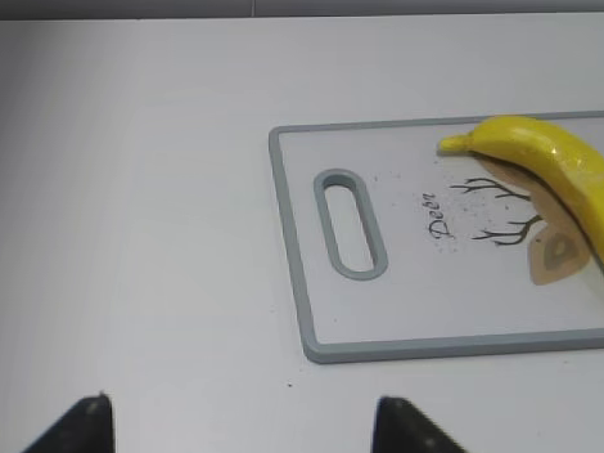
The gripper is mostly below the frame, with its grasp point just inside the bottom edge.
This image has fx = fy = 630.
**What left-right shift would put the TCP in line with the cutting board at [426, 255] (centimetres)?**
right by 13.2 centimetres

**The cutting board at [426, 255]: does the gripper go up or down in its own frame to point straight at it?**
down

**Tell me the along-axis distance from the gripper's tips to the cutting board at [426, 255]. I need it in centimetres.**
31.8 centimetres

